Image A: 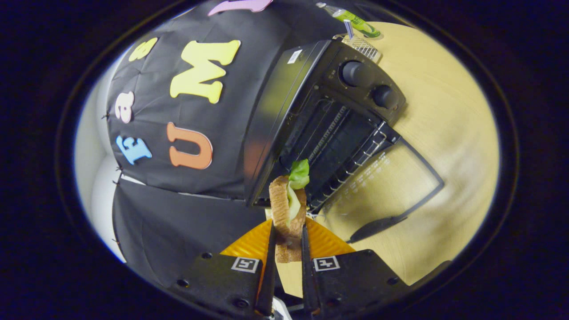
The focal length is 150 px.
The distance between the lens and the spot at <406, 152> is 0.179 metres.
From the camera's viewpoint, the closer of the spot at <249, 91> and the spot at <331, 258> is the spot at <331, 258>.
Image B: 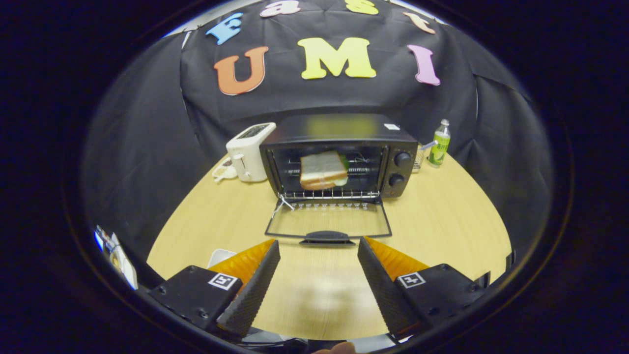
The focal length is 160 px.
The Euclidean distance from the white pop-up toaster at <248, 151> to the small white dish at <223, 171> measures 0.236 metres.
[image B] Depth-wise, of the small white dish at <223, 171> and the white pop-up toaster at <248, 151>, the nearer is the white pop-up toaster.
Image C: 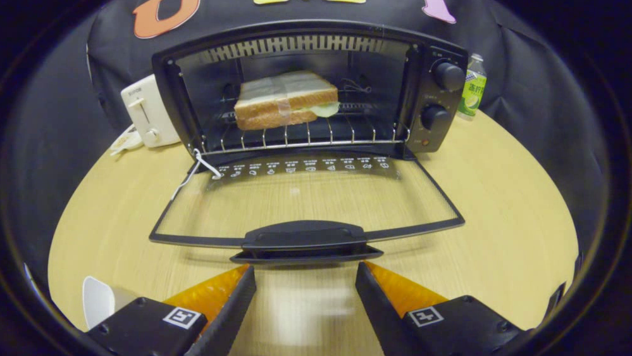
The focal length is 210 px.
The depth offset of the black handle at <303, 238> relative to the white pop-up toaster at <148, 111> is -0.113 metres.
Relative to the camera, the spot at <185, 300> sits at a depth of 0.076 metres.
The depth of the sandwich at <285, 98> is 0.177 metres.
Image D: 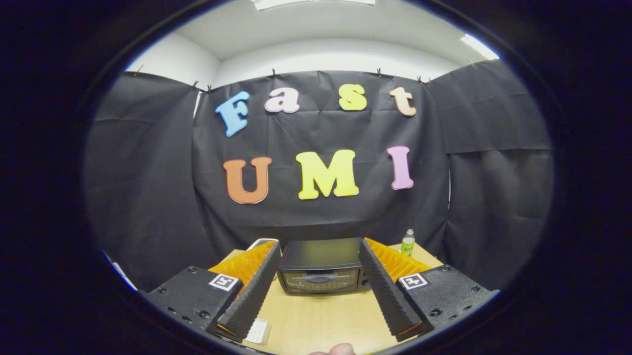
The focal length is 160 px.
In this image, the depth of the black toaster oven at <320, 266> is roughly 0.434 metres.
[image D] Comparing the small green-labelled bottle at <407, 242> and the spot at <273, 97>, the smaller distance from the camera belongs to the small green-labelled bottle at <407, 242>.
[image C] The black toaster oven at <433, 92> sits 0.178 metres from the camera.
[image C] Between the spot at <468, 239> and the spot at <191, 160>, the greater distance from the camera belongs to the spot at <191, 160>.
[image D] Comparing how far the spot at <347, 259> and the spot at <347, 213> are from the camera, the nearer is the spot at <347, 259>.
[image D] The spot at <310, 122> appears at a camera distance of 0.899 metres.
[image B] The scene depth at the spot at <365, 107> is 0.631 metres.
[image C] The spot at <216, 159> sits 0.236 metres from the camera.
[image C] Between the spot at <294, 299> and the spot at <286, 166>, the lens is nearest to the spot at <294, 299>.
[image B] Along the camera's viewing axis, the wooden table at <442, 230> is 0.285 metres out.
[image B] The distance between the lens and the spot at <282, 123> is 0.409 metres.
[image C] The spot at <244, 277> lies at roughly 0.118 metres from the camera.
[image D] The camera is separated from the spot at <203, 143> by 0.845 metres.
